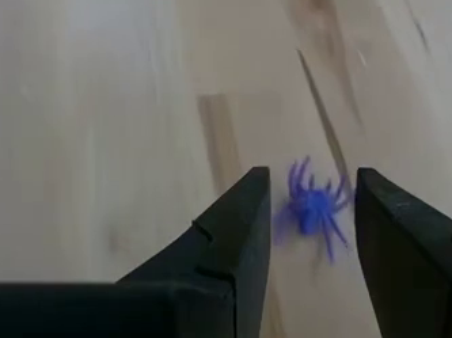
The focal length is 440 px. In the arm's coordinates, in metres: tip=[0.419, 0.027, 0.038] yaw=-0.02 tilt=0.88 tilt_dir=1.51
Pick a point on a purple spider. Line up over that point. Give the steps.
Purple spider: at (314, 207)
Spot straight below the gripper: (305, 237)
Gap right in the image ≈ 0.004 m
Gap up in the image ≈ 0.010 m
Image right, in the arm's axes = (cos(yaw), sin(yaw)) = (cos(-0.02), sin(-0.02)) = (1.000, -0.020)
Image up, in the arm's axes = (-sin(yaw), cos(yaw)) = (0.020, 1.000)
Move = gap right × image right + gap up × image up = 0.004 × (1.000, -0.020) + 0.010 × (0.020, 1.000) = (0.004, 0.010) m
Target = tip + move = (0.419, 0.027) + (0.004, 0.010) = (0.423, 0.037) m
Distance to move = √(0.004² + 0.010²) = 0.011 m
Lined up before moving (within 0.02 m)? 0.011 < 0.02, so yes
